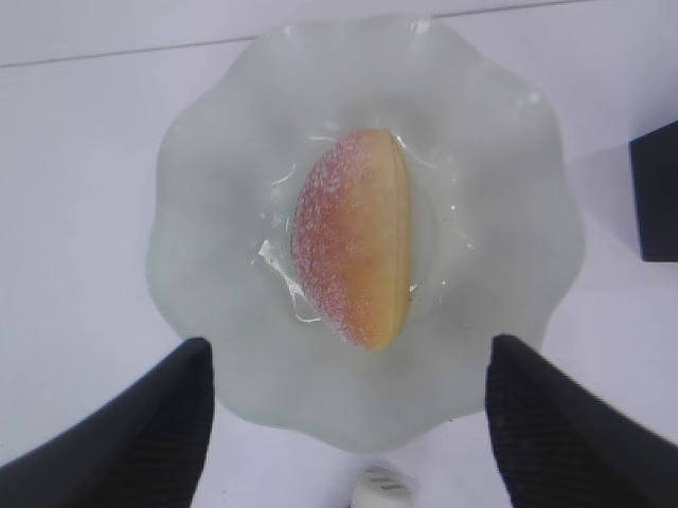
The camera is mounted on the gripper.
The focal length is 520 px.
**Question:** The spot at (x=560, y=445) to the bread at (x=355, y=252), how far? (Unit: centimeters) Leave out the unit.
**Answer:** 17.4

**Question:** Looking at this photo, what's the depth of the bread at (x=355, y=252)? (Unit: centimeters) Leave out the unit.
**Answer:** 25.4

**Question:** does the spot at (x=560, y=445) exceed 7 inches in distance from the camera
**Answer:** no

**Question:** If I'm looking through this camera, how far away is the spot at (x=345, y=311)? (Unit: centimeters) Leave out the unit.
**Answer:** 26.0

